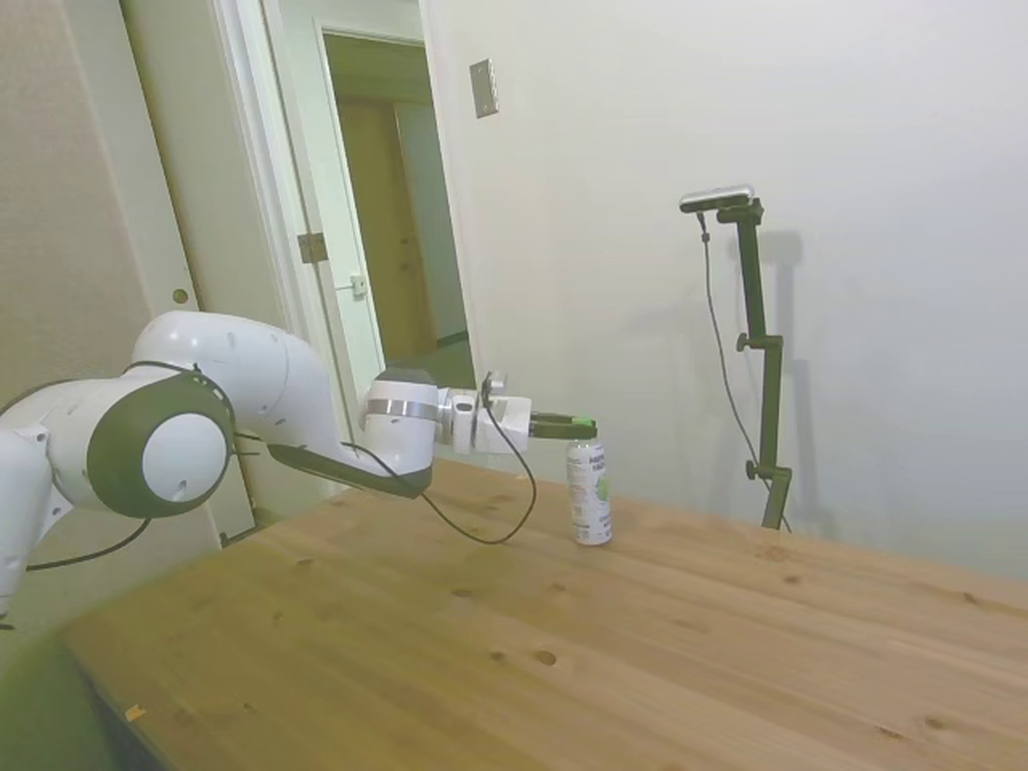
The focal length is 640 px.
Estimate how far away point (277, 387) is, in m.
0.66
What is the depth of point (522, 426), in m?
0.88
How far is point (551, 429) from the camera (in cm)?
93.2
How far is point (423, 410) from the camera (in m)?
0.85
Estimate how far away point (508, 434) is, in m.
0.86
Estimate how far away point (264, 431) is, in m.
0.68
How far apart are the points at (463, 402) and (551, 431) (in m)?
0.14
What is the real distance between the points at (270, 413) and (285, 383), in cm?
3.6
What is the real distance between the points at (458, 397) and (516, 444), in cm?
12.3
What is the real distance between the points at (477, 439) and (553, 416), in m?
0.15
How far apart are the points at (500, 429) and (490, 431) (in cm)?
1.4
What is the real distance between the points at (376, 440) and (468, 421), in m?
0.13
